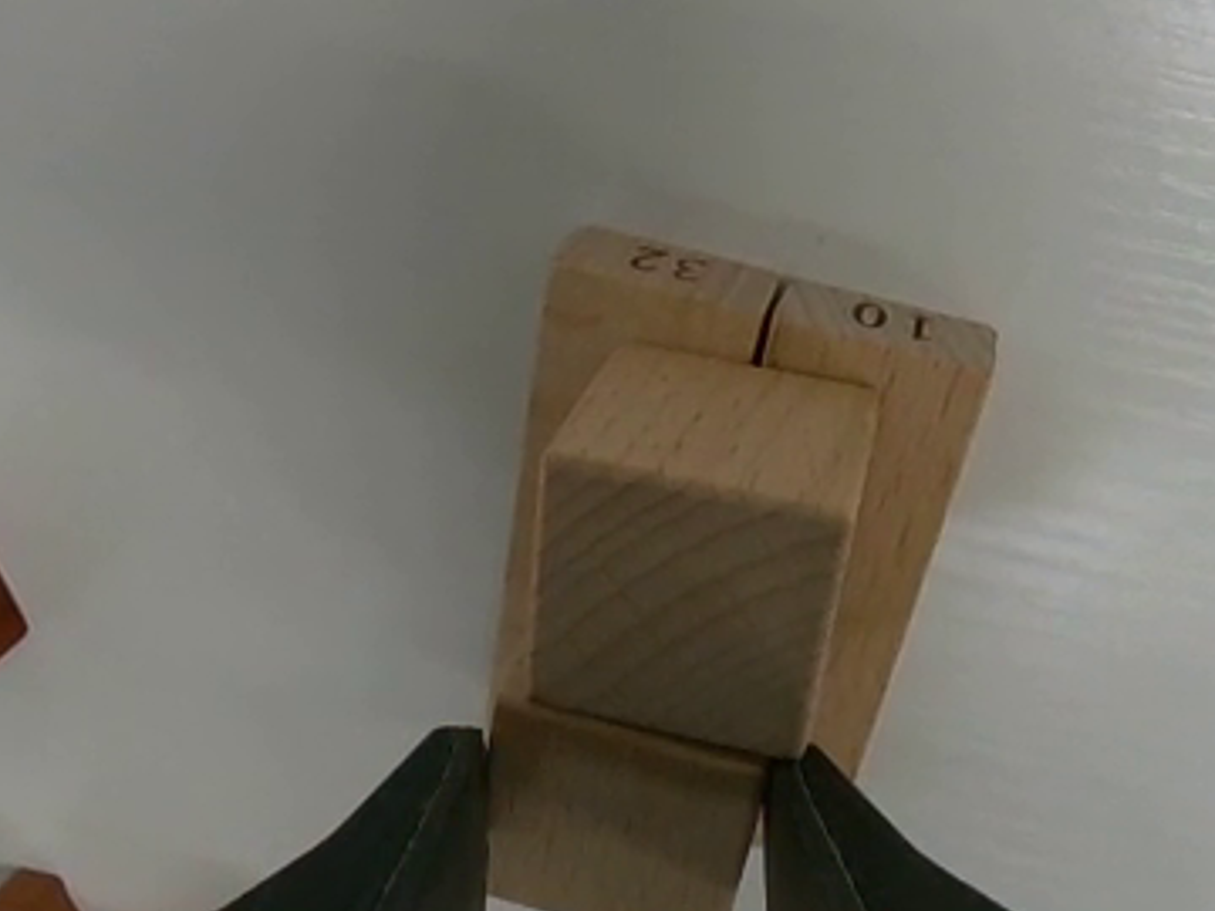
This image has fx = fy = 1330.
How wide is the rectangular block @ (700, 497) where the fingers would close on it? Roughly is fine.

About 29 millimetres.

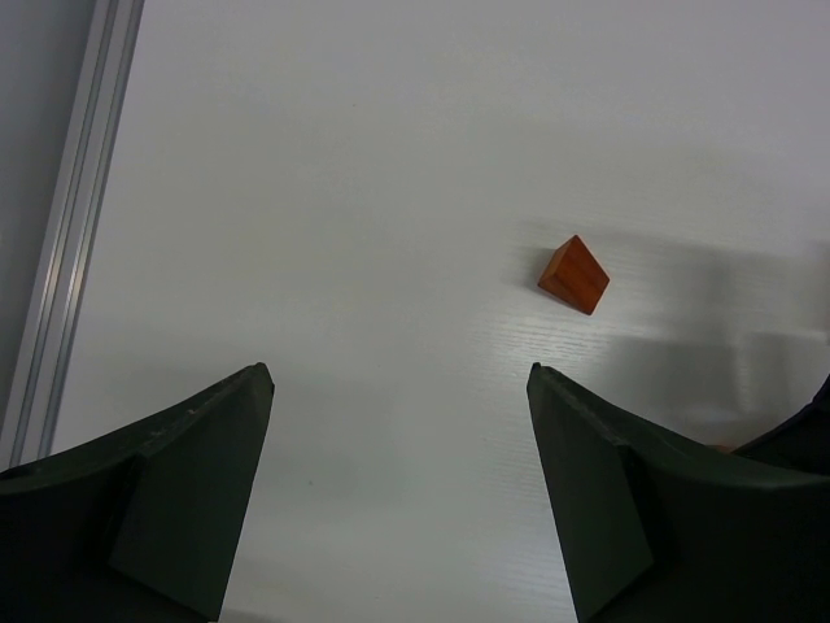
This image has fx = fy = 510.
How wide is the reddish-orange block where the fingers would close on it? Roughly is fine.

About 34 millimetres.

